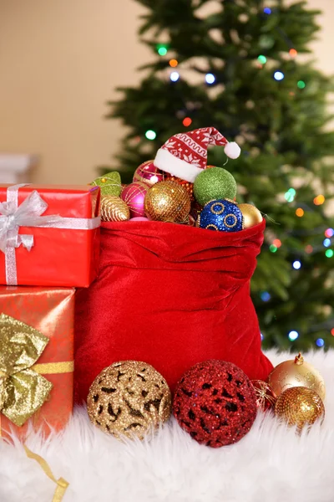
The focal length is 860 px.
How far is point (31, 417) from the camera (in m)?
1.175
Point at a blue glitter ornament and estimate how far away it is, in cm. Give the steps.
Pixel: (220, 217)
Opposite edges: (199, 216), (241, 217)
Span in the image = √((241 - 199)² + (217 - 216)²) = 42 px
Physical span ≈ 6.3 cm
Distance = focal length · physical span / span in the image = 860 · 6.3 / 42 = 129.0 cm
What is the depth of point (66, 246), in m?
1.169
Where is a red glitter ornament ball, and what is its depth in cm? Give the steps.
Pixel: (215, 403)
Opposite edges: (199, 362), (230, 443)
Span in the image = √((230 - 199)² + (443 - 362)²) = 87 px
Physical span ≈ 11.4 cm
Distance = focal length · physical span / span in the image = 860 · 11.4 / 87 = 112.7 cm
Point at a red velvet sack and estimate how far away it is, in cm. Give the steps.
Pixel: (169, 300)
Opposite edges: (76, 322), (248, 282)
Span in the image = √((248 - 76)² + (322 - 282)²) = 177 px
Physical span ≈ 26.2 cm
Distance = focal length · physical span / span in the image = 860 · 26.2 / 177 = 127.3 cm
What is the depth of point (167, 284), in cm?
126.9
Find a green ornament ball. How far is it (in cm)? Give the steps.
Pixel: (214, 186)
Opposite edges: (194, 190), (235, 181)
Span in the image = √((235 - 194)² + (190 - 181)²) = 42 px
Physical span ≈ 6.4 cm
Distance = focal length · physical span / span in the image = 860 · 6.4 / 42 = 131.0 cm
